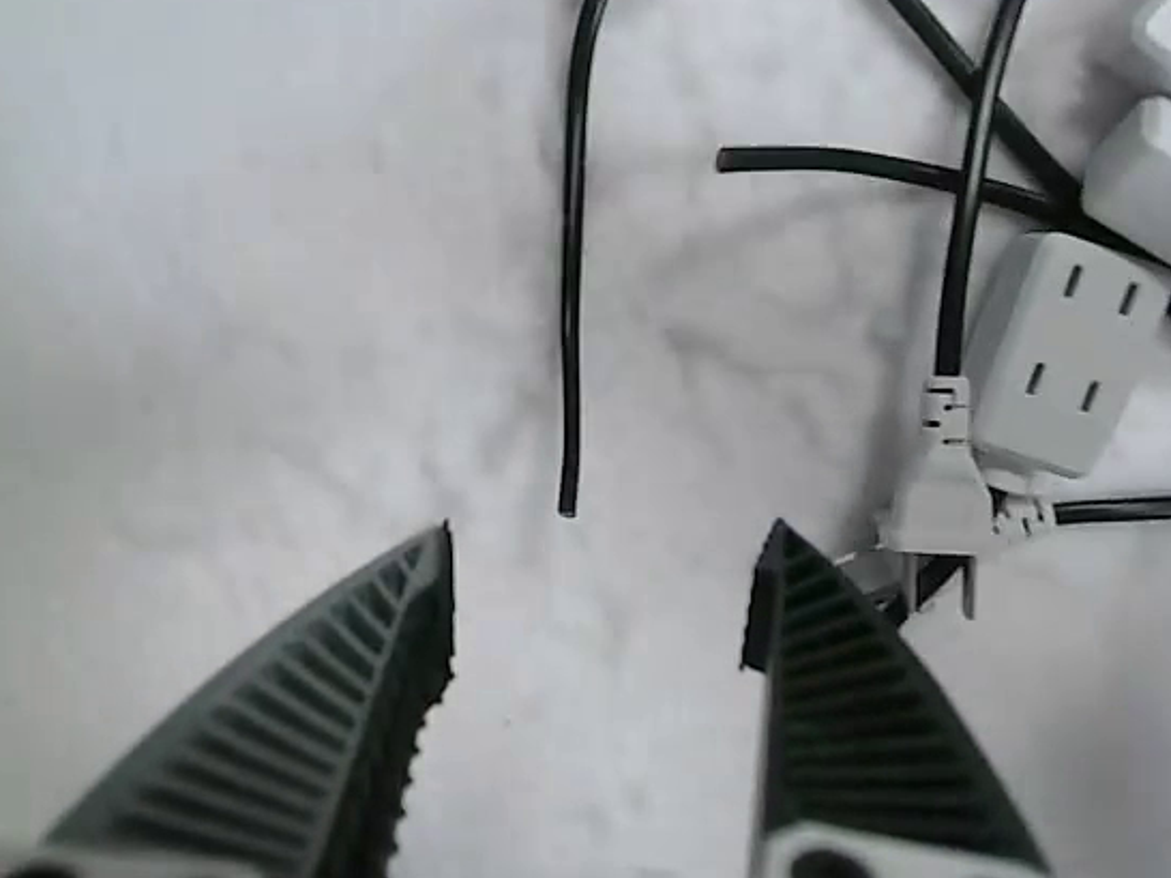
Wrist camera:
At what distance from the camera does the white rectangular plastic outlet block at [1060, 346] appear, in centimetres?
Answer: Somewhere near 19.6 centimetres.
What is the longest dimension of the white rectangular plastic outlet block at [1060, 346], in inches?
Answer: around 1.9 inches
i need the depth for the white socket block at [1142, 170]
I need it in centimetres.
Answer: Roughly 17.7 centimetres.
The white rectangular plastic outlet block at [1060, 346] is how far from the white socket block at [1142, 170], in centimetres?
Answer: About 3.7 centimetres apart.
